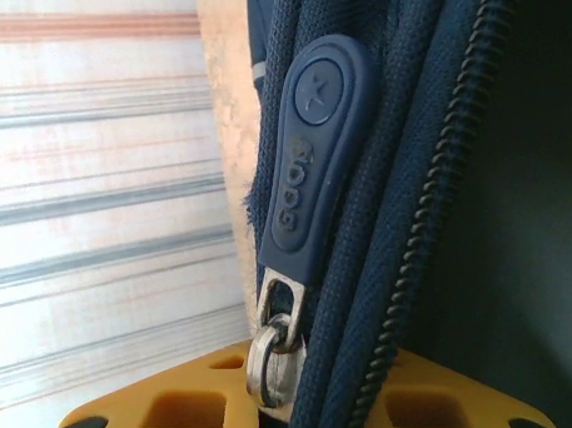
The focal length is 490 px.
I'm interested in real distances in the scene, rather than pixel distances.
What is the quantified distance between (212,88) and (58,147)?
0.674 ft

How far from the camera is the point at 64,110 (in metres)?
0.619

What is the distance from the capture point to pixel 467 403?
0.068 metres

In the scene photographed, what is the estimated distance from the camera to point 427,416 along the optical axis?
7.3 cm

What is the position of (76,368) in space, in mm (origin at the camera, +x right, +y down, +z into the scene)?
(-263, 194, 641)

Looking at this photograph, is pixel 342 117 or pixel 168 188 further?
pixel 168 188

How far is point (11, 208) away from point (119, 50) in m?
0.238

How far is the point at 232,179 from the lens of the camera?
2.006 feet

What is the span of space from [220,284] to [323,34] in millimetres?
662

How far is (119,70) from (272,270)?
25.31 inches

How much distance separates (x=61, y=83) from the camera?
0.616 m

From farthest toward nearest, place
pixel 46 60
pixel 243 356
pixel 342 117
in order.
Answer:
pixel 46 60 → pixel 243 356 → pixel 342 117

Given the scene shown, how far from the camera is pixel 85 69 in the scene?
62.6 cm

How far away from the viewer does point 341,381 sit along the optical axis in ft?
0.201

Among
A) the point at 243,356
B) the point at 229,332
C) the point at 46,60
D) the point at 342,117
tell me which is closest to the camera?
the point at 342,117

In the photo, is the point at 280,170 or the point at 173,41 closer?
the point at 280,170

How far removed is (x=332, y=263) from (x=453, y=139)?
21 mm

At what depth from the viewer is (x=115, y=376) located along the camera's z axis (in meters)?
0.660

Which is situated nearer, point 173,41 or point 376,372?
point 376,372

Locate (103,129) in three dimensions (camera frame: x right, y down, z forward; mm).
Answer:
(-235, -110, 638)

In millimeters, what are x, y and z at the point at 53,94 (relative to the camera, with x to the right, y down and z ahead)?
(-289, -149, 613)

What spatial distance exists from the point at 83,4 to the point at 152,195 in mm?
259

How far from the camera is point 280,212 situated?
0.065 metres
